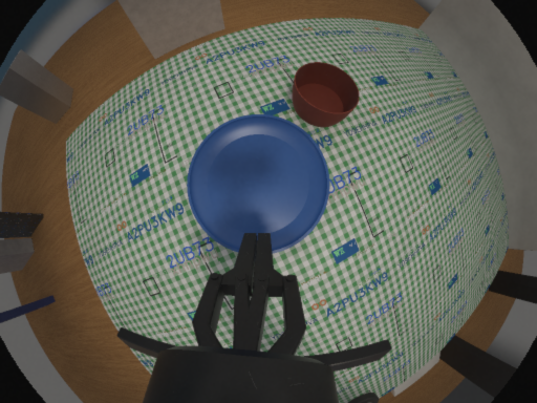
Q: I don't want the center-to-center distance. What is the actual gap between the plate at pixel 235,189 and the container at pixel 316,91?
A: approx. 2cm
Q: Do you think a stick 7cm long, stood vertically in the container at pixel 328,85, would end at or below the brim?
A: no
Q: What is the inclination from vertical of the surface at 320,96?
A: approx. 90 degrees
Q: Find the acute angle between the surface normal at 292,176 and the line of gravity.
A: approx. 0 degrees
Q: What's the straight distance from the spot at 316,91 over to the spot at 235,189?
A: approx. 19cm
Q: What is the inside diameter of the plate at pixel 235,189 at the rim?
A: approx. 17cm
